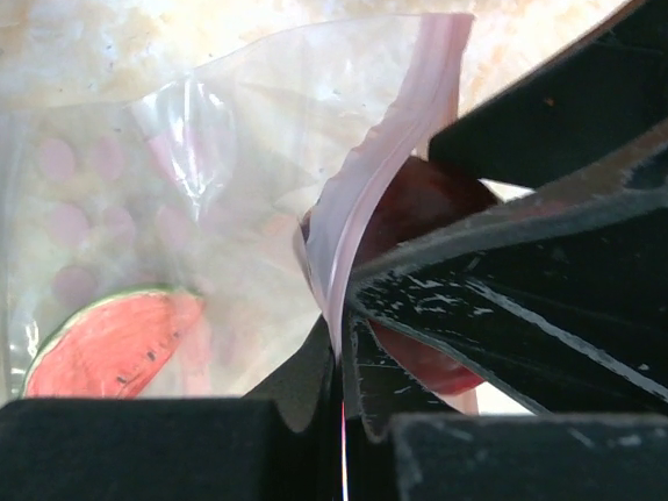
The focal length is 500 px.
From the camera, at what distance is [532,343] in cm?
10.7

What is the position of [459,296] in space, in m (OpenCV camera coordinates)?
(0.028, 0.010, 0.110)

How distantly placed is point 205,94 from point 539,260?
0.309m

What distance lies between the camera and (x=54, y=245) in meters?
0.323

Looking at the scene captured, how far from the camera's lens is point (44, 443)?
32mm

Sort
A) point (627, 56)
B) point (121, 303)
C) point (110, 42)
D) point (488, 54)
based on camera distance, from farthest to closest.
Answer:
1. point (488, 54)
2. point (110, 42)
3. point (121, 303)
4. point (627, 56)

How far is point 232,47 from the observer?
0.359 meters

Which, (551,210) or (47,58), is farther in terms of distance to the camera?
(47,58)

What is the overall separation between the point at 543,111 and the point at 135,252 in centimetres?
27.1

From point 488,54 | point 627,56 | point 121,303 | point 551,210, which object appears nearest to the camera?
point 551,210

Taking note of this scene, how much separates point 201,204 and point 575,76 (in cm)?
26.0

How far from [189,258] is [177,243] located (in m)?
0.013

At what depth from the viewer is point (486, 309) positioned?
0.355 feet

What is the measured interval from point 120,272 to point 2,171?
9.5 centimetres

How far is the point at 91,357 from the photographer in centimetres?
31.0

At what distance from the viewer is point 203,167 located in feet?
1.147

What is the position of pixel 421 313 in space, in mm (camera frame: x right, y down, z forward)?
(21, 15, 120)

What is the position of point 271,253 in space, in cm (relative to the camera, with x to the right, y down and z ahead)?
(-4.3, 0.2, 34.9)

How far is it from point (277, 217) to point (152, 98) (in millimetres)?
117

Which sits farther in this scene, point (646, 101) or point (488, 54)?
point (488, 54)

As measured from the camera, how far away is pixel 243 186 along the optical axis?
355 millimetres

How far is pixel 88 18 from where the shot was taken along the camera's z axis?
1.106 ft

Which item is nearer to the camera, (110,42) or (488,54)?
(110,42)
